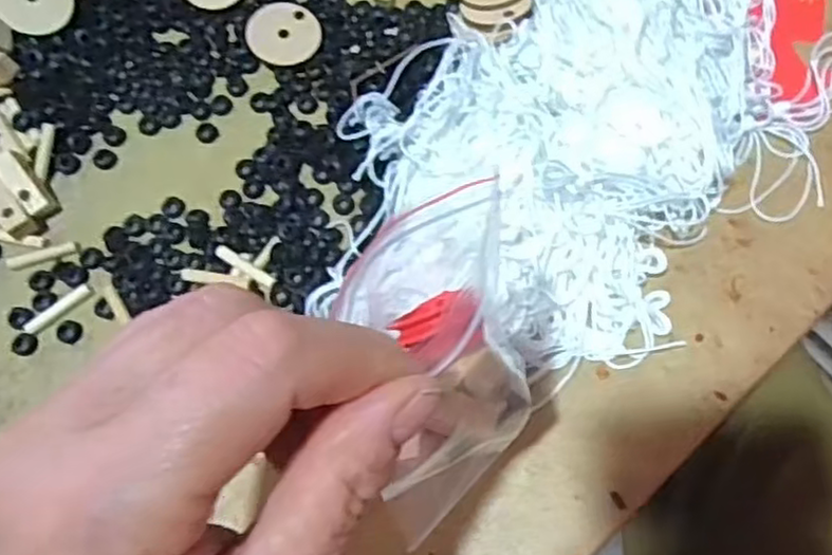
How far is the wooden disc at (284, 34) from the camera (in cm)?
36.1
